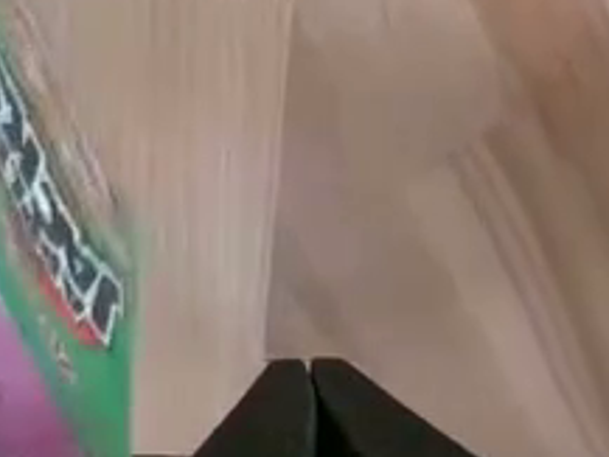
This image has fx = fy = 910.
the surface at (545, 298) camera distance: 29.7 cm
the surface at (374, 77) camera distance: 26.8 cm
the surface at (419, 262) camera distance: 28.7 cm
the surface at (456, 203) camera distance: 28.3 cm
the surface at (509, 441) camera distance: 31.1 cm
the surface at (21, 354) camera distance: 10.5 cm
